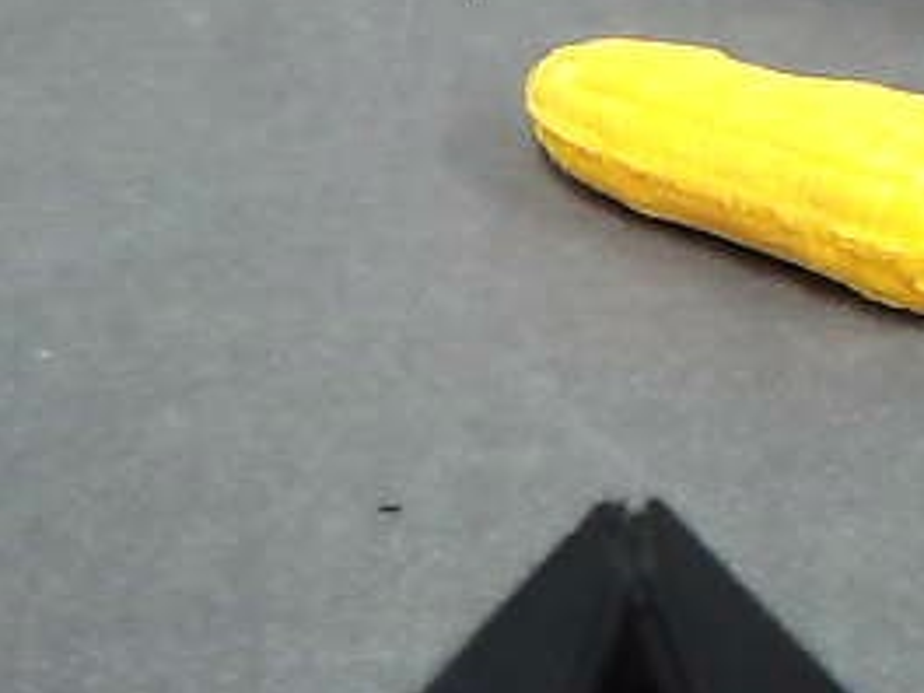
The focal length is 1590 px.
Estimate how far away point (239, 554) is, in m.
0.299
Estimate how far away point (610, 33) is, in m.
0.477
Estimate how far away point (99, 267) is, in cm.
38.1
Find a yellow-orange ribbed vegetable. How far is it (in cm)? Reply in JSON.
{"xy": [901, 194], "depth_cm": 32.7}
